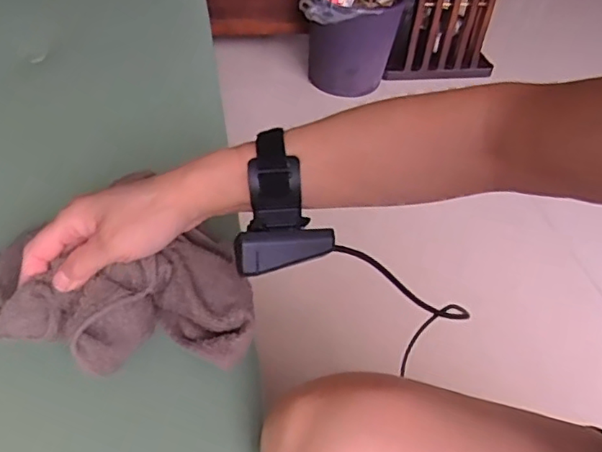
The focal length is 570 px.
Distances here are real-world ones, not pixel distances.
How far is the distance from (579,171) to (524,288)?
0.731 meters

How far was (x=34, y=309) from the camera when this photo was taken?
395 millimetres

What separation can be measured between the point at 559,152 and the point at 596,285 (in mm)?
735

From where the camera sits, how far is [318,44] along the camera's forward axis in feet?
4.454

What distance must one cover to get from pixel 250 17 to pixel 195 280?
1178 millimetres

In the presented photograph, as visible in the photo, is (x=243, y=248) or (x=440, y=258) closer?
(x=243, y=248)

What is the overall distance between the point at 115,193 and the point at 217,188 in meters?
0.068

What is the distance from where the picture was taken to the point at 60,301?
1.328 feet

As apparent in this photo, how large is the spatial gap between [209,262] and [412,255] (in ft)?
2.085

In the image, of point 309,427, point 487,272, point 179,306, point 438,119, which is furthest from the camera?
point 487,272

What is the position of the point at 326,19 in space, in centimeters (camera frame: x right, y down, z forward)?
(5.9, -47.9, 128.1)

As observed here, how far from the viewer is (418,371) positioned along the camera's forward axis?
104.9 cm

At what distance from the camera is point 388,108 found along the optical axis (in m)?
0.391

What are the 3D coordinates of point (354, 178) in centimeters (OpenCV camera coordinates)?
(3.8, -3.4, 40.4)

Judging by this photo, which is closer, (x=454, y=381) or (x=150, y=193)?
(x=150, y=193)

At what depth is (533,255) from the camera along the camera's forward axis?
0.979 meters

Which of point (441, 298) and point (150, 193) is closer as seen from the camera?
point (150, 193)

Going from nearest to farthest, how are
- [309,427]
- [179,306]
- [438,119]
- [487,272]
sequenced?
[309,427] → [438,119] → [179,306] → [487,272]

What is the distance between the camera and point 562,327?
100.0 centimetres

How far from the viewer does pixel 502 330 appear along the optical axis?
1.025 meters

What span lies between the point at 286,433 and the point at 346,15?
1098mm

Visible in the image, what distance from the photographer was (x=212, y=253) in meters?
0.453

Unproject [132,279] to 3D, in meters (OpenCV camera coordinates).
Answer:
(-0.119, 0.036, 0.412)
